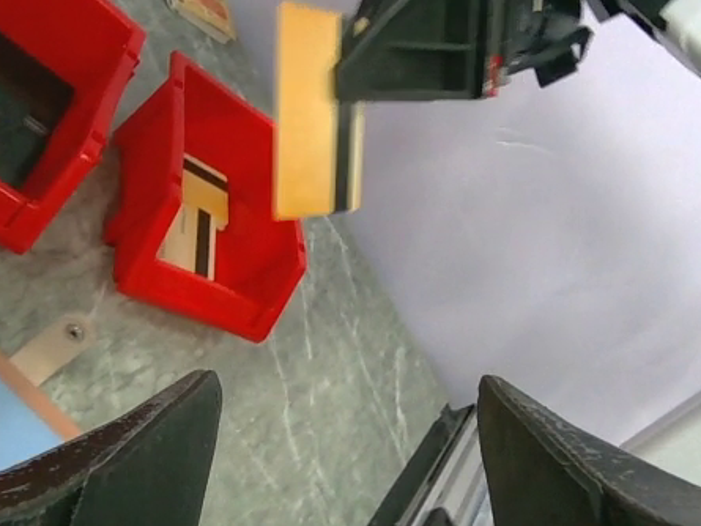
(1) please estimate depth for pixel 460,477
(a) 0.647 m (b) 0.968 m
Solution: a
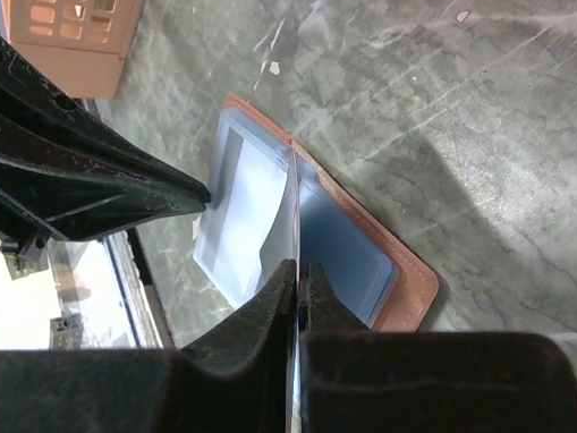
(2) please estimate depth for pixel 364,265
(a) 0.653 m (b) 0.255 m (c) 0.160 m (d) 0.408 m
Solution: c
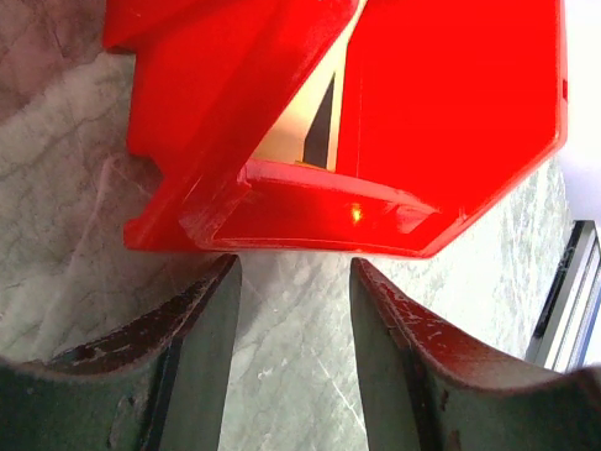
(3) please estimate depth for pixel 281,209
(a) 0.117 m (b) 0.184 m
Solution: a
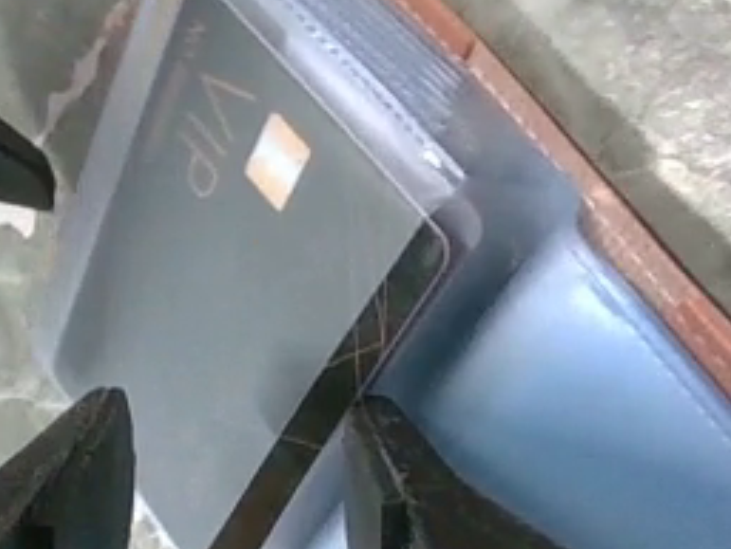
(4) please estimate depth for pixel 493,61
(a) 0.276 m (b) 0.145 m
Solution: b
